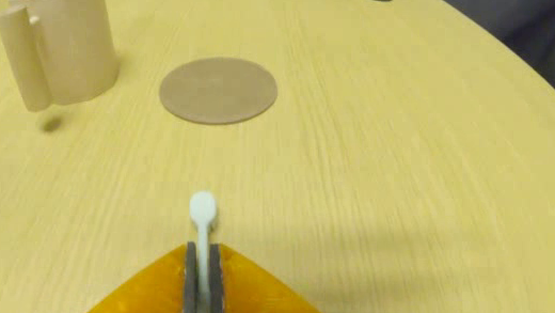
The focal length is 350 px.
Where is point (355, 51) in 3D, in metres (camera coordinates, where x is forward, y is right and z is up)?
(0.324, 0.082, 0.114)

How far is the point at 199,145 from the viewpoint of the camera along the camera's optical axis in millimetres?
211

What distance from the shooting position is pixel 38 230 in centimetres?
14.9

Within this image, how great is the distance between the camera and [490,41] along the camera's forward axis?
38.9cm

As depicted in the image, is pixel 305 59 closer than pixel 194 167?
No

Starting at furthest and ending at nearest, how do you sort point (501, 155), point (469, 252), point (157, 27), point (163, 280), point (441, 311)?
point (157, 27), point (501, 155), point (469, 252), point (441, 311), point (163, 280)

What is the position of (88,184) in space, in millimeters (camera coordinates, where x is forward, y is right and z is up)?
(177, -108, -22)

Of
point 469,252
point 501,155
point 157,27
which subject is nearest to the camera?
point 469,252

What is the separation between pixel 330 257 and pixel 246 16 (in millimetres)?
332

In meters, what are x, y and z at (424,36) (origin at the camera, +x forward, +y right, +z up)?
(0.373, 0.188, 0.154)

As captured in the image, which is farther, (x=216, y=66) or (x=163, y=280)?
(x=216, y=66)

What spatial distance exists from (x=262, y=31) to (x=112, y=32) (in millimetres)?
170

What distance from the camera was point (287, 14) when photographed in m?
0.388

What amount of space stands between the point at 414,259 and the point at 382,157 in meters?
0.080

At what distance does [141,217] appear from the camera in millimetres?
167

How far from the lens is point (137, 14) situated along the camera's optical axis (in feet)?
1.216

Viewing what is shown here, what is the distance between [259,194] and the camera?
187mm

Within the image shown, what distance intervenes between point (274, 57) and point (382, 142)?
0.465 ft

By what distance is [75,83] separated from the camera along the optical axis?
0.716 feet

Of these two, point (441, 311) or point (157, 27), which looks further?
point (157, 27)

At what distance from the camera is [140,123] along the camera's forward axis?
0.726 feet

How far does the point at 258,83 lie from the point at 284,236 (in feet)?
0.486

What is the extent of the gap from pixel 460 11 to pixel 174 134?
65.4 centimetres
